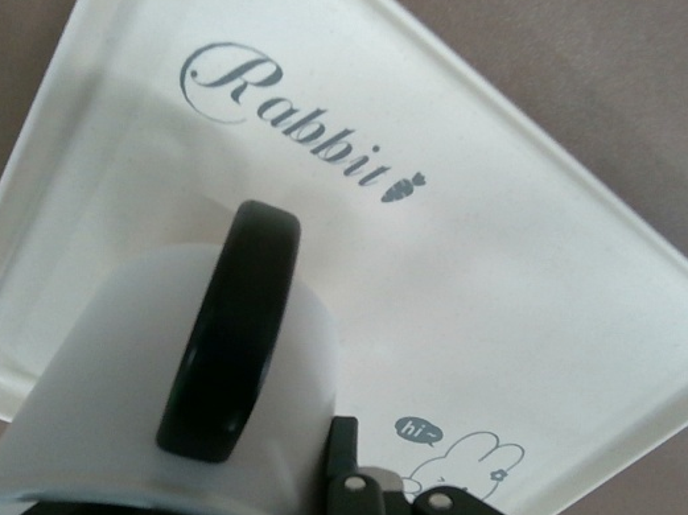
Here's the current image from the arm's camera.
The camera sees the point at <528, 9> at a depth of 15.8 centimeters.
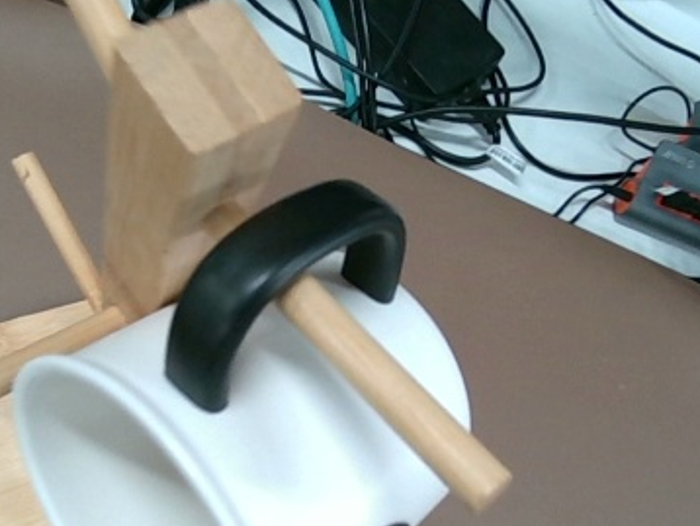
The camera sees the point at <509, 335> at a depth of 53.9 centimeters.
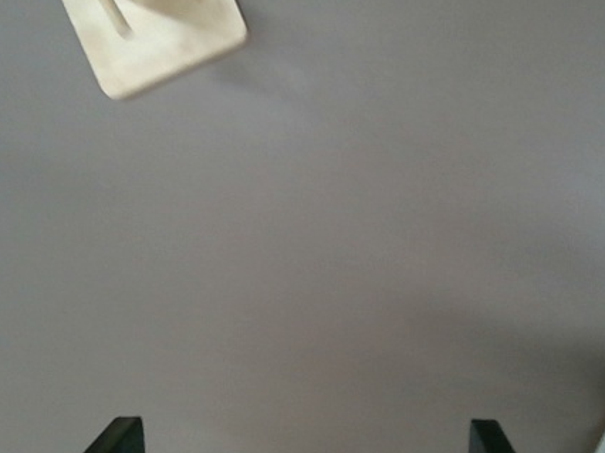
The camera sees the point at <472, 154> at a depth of 54.3 centimeters.
